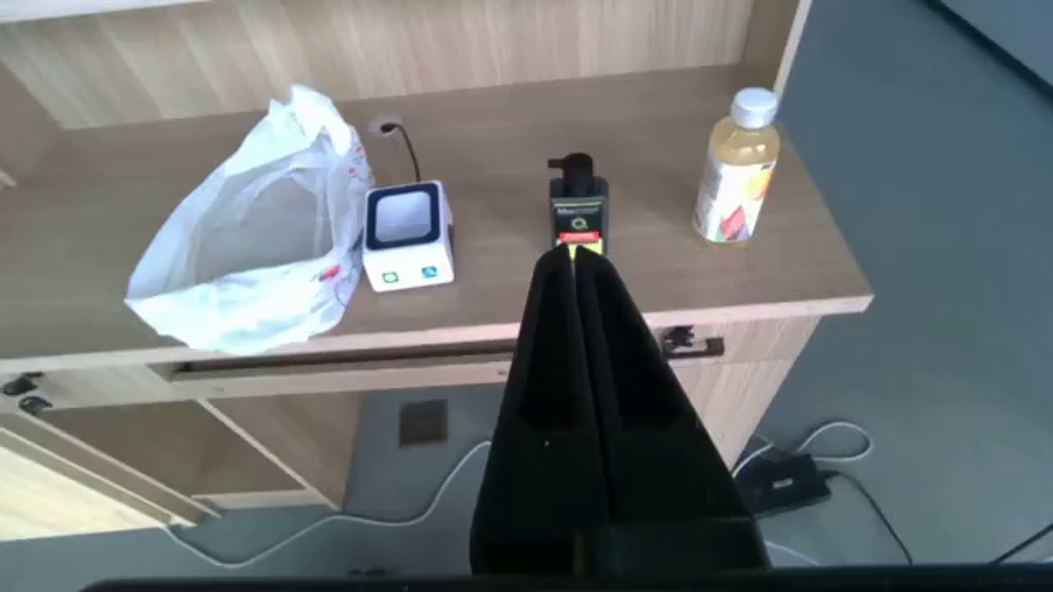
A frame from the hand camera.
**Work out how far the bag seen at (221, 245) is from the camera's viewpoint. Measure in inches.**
That's 25.7 inches.

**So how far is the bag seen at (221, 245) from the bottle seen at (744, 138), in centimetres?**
Straight line: 60.0 centimetres.

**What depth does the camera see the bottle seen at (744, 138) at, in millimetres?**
The bottle seen at (744, 138) sits about 477 millimetres away.

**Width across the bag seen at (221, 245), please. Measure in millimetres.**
Around 309 millimetres across.

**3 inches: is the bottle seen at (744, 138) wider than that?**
No.

